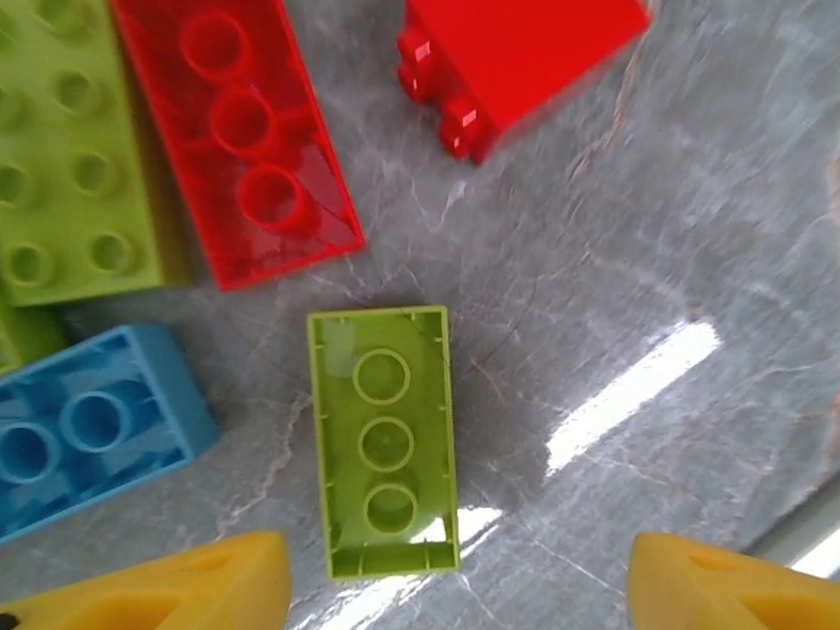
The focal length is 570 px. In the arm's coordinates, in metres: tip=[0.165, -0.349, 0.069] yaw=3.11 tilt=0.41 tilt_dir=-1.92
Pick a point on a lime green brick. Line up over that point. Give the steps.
Lime green brick: pixel (380, 361)
Going straight down, the gripper lands at: (433, 477)
Error right in the image ≈ -0.012 m
Error up in the image ≈ 0.030 m
Image right, in the arm's axes = (cos(yaw), sin(yaw)) = (cos(3.11), sin(3.11)) = (-1.000, 0.032)
Image up, in the arm's axes = (-sin(yaw), cos(yaw)) = (-0.032, -1.000)
Move = error right × image right + error up × image up = -0.012 × (-1.000, 0.032) + 0.030 × (-0.032, -1.000) = (0.011, -0.030) m
Goal = tip + move = (0.165, -0.349) + (0.011, -0.030) = (0.176, -0.379) m
Distance to move = √(0.011² + (-0.030)²) = 0.032 m
Already lined up (within 0.02 m)? 0.032 ≥ 0.02, so no
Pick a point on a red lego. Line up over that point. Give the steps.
Red lego: pixel (219, 66)
Going straight down, the gripper lands at: (433, 477)
Error right in the image ≈ -0.044 m
Error up in the image ≈ 0.094 m
Image right, in the arm's axes = (cos(yaw), sin(yaw)) = (cos(3.11), sin(3.11)) = (-1.000, 0.032)
Image up, in the arm's axes = (-sin(yaw), cos(yaw)) = (-0.032, -1.000)
Move = error right × image right + error up × image up = -0.044 × (-1.000, 0.032) + 0.094 × (-0.032, -1.000) = (0.041, -0.095) m
Goal = tip + move = (0.165, -0.349) + (0.041, -0.095) = (0.206, -0.444) m
Distance to move = √(0.041² + (-0.095)²) = 0.103 m
Already lined up (within 0.02 m)? 0.103 ≥ 0.02, so no
